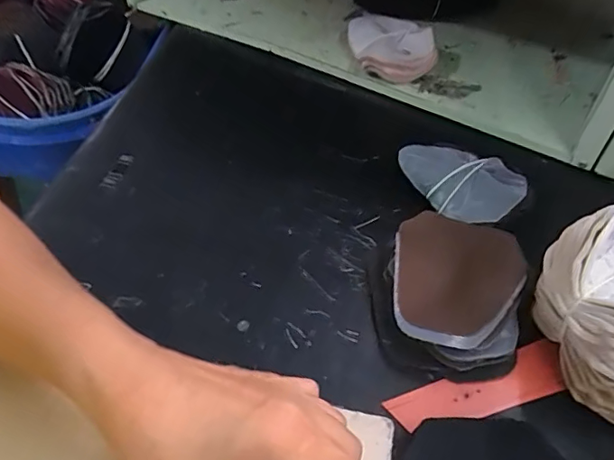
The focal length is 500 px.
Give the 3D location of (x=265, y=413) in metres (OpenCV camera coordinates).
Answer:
(-0.018, 0.077, 0.210)

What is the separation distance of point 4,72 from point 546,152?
61.4cm

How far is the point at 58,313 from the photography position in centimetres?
23.0

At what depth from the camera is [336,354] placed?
33.7 cm

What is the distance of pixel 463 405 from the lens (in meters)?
0.314

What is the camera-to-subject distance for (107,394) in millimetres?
208

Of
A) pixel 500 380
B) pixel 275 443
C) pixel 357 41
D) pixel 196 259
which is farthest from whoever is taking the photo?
pixel 357 41

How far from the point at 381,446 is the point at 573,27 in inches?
26.53

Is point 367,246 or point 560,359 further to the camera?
point 367,246

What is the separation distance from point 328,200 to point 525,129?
0.691ft

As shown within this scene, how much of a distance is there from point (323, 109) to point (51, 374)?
38.8 cm

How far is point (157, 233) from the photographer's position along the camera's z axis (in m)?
0.403

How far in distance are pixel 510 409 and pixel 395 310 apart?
0.091 meters

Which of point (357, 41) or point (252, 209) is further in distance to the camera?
point (357, 41)

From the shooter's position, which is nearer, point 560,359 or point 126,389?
point 126,389

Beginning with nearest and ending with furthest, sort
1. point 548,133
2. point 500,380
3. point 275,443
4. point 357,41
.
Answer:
point 275,443, point 500,380, point 548,133, point 357,41

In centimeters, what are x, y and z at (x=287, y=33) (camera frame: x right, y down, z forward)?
(-2.2, -22.2, 56.9)

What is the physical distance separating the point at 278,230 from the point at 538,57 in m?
0.396

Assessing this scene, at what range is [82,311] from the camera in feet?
0.774

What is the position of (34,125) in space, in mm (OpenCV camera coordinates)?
(-299, -114, 553)

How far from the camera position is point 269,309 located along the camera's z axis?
35.7cm

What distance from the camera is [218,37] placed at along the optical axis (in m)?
0.610

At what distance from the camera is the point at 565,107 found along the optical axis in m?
0.503
